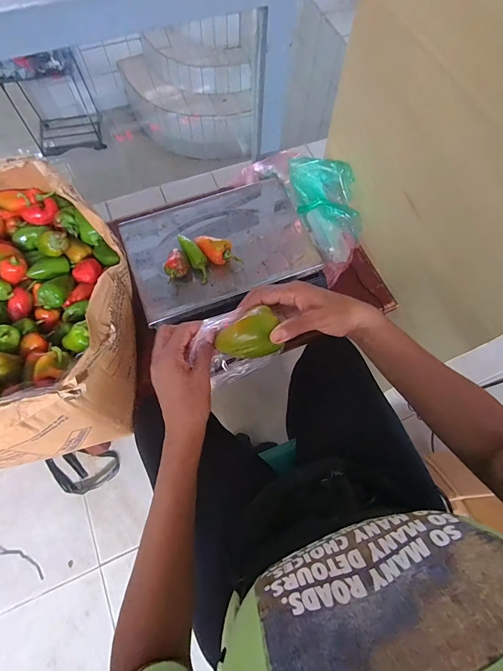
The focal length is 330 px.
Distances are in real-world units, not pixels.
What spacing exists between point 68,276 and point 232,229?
12.01 inches

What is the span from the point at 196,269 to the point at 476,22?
0.476 metres

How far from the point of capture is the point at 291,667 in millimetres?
211

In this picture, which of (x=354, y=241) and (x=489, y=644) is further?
(x=354, y=241)

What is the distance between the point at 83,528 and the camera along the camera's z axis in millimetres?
915

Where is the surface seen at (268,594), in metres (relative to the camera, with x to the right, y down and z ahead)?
(0.013, 0.207, 0.264)

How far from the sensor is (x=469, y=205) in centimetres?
47.2

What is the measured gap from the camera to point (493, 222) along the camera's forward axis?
445 mm

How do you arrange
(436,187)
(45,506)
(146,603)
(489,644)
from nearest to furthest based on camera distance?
(489,644), (146,603), (436,187), (45,506)

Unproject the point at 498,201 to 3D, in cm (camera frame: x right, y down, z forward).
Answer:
(32.0, -17.4, 42.6)

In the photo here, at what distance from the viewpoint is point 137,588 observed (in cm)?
32.2

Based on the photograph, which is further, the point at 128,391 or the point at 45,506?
the point at 45,506

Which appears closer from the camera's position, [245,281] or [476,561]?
[476,561]

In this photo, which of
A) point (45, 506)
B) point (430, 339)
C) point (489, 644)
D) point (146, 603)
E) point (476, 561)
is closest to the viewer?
point (489, 644)

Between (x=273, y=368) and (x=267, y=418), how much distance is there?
0.154 m

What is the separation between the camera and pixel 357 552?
28.2 centimetres

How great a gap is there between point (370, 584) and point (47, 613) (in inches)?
39.58

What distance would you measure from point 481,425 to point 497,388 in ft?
3.216

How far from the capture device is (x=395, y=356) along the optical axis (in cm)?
38.9

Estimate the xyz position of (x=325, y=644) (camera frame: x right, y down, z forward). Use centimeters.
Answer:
(5.0, 20.9, 22.3)

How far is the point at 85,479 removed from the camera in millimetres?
946

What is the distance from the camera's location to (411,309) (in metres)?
0.673

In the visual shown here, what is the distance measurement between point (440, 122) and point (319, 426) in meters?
0.539
